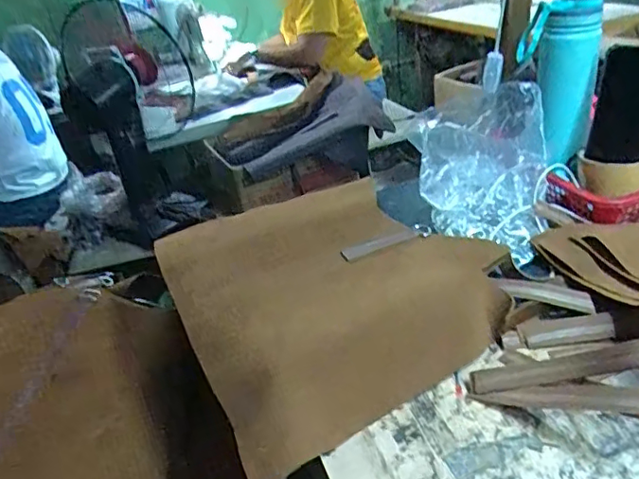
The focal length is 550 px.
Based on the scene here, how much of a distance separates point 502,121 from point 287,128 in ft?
3.290

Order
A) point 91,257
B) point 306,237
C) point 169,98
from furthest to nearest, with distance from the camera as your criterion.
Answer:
point 169,98
point 91,257
point 306,237

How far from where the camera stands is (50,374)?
0.689 metres

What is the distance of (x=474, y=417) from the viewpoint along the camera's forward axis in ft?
1.513

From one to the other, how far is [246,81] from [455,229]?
1.656 m

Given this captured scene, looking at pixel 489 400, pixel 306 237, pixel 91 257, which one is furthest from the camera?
pixel 91 257

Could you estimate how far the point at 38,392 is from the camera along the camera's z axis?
651mm

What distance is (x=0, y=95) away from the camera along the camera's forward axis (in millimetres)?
1908

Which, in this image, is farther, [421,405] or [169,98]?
[169,98]

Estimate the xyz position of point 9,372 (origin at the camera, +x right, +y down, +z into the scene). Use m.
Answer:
(-0.372, 0.161, 0.673)

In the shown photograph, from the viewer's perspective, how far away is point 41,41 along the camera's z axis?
2.511m

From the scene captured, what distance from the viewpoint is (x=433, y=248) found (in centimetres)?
61.6

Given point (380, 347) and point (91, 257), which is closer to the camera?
point (380, 347)

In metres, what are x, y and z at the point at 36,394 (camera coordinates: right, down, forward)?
(-0.329, 0.181, 0.649)

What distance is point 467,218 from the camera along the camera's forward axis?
672 millimetres

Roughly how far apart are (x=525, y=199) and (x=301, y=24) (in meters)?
1.623

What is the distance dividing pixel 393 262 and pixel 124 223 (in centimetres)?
117.5

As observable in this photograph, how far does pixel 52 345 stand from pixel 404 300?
458 mm

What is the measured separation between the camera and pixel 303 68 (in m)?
2.184

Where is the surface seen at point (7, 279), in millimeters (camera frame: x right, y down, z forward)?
(-730, 95, 1317)

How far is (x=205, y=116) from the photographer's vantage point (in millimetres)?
1782

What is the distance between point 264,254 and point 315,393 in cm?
22.5

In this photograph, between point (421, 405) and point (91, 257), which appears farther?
point (91, 257)
